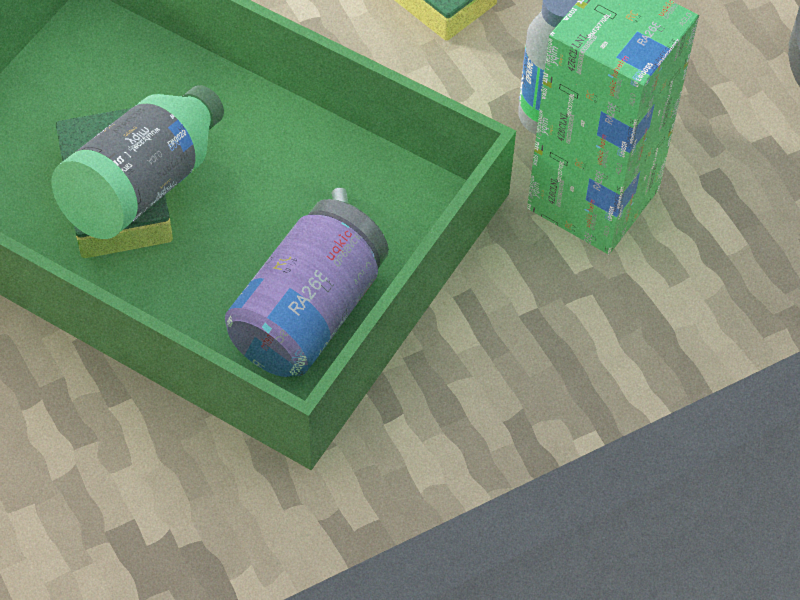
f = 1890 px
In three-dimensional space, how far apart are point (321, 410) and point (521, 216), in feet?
0.8
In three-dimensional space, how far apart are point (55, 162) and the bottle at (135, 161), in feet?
0.5
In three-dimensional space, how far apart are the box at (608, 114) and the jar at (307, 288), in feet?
0.7
